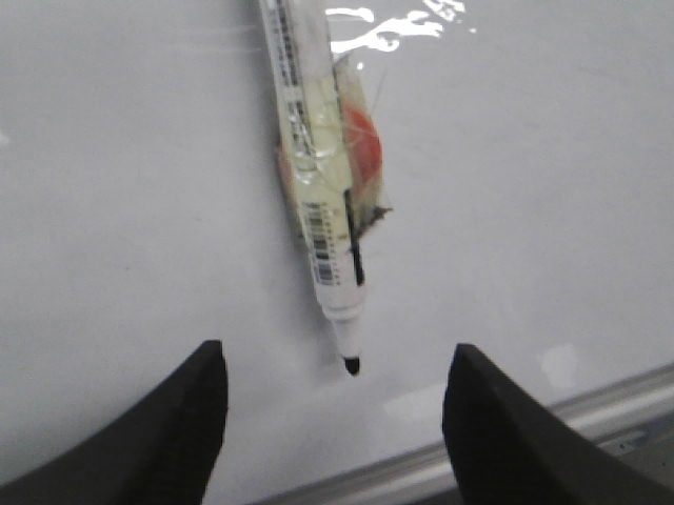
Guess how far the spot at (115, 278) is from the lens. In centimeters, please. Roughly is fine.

16

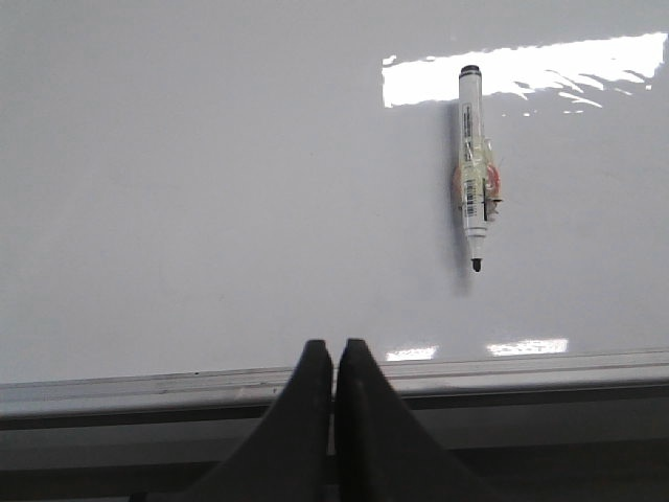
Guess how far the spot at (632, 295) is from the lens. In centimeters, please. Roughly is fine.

33

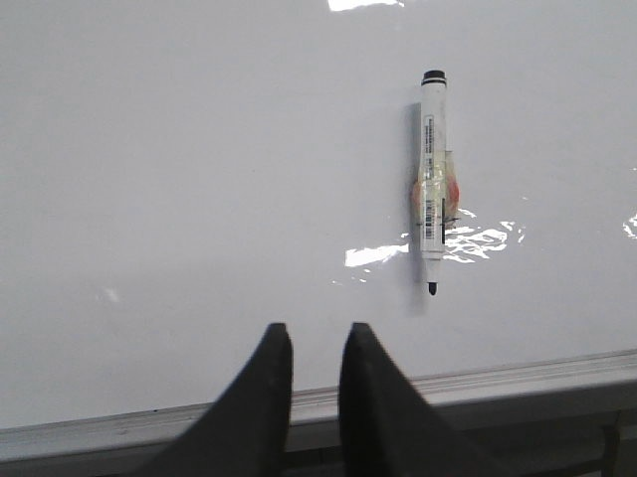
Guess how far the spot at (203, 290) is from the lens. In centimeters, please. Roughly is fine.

31

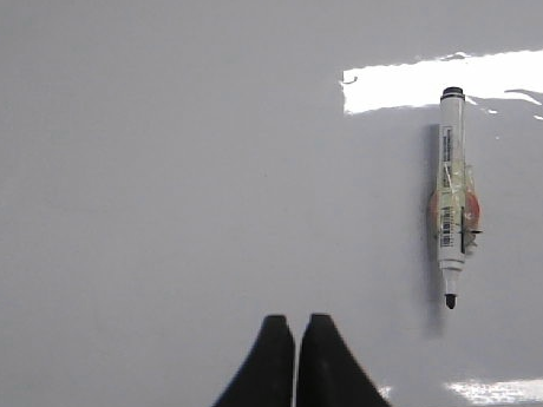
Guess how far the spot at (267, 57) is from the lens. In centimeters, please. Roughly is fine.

40

